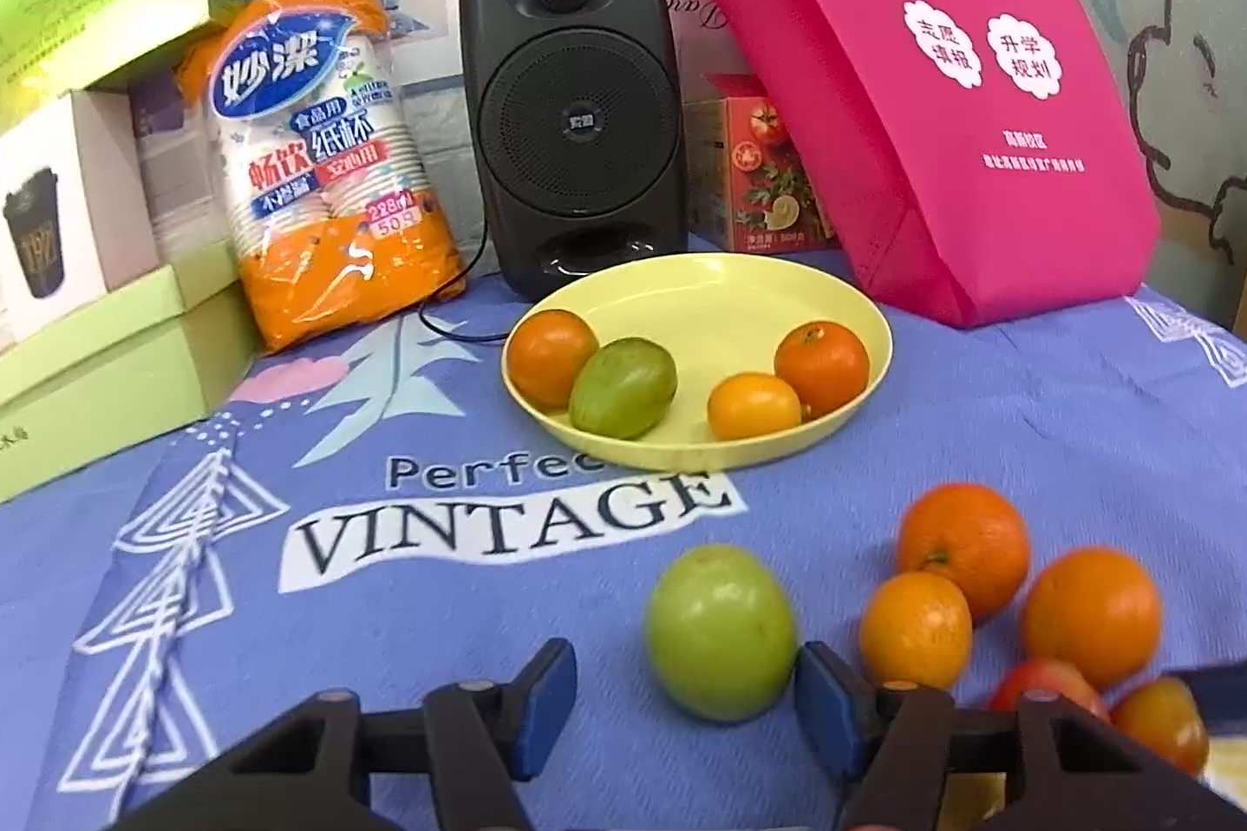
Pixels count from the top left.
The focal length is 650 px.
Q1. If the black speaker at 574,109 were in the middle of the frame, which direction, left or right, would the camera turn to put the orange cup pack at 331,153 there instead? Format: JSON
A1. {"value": "left"}

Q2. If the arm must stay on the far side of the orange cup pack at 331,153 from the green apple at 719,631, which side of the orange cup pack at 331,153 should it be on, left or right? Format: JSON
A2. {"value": "left"}

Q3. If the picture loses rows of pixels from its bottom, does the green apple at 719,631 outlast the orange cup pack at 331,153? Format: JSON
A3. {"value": "no"}

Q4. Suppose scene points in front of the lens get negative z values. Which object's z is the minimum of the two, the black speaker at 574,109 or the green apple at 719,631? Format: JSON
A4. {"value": "the black speaker"}

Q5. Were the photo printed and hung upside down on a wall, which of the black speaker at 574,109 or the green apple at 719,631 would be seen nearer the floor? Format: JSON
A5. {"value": "the black speaker"}

